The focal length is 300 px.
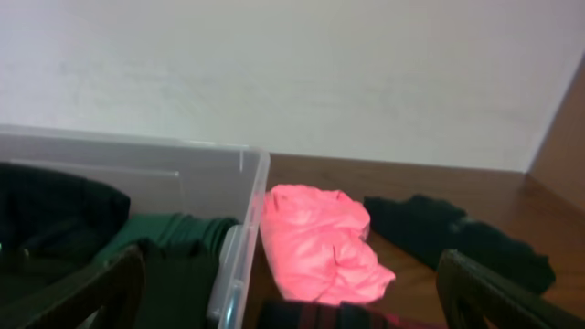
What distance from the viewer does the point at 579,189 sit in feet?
1.784

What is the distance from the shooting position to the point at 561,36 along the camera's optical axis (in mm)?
546

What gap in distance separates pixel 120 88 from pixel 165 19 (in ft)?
0.517

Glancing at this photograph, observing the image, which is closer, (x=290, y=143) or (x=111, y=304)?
(x=111, y=304)

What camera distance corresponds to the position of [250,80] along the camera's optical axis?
0.561m

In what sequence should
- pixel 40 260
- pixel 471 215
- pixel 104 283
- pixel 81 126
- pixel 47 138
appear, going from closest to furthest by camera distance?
1. pixel 104 283
2. pixel 40 260
3. pixel 47 138
4. pixel 471 215
5. pixel 81 126

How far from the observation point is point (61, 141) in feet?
1.056

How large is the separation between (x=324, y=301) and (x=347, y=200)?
199 mm

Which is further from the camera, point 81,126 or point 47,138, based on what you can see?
point 81,126

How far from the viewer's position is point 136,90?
561 mm

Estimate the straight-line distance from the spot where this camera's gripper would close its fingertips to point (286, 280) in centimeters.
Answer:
22.1

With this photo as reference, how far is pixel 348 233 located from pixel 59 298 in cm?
30.2

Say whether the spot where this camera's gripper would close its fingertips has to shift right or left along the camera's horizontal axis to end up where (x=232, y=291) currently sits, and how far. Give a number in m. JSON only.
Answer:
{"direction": "left", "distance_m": 0.029}

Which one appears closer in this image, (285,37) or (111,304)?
(111,304)

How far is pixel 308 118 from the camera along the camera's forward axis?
1.952ft

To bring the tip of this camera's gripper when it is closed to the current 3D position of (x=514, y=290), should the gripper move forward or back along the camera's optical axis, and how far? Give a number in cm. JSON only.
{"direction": "back", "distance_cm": 2.7}

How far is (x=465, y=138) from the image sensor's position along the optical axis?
0.625m

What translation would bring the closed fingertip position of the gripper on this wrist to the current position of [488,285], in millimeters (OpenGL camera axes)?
(49, 5, 23)

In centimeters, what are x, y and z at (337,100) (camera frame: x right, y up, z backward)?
(9.4, 12.4, -58.2)

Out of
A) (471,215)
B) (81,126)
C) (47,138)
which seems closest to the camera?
(47,138)

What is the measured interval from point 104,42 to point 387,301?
0.603 m

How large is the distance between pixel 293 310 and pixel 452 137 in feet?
1.765

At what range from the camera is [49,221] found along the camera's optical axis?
0.304m

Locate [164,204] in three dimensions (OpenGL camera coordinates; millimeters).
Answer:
(-149, -49, -354)

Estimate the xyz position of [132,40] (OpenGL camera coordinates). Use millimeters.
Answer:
(-282, 219, -525)

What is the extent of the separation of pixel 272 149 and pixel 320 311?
0.409 metres

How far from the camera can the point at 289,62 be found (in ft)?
1.806
